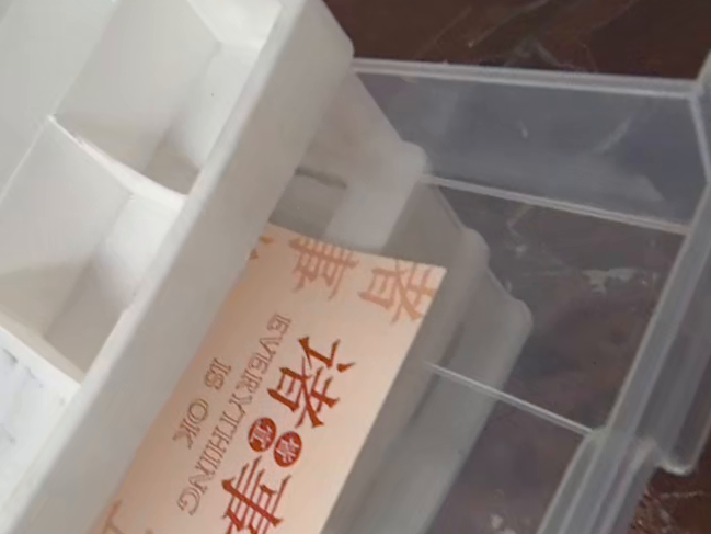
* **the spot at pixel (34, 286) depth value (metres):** 0.24
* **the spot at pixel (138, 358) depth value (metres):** 0.21
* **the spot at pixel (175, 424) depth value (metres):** 0.29
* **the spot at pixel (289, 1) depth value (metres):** 0.23
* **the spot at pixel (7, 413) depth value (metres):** 0.24
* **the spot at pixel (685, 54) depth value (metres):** 0.44
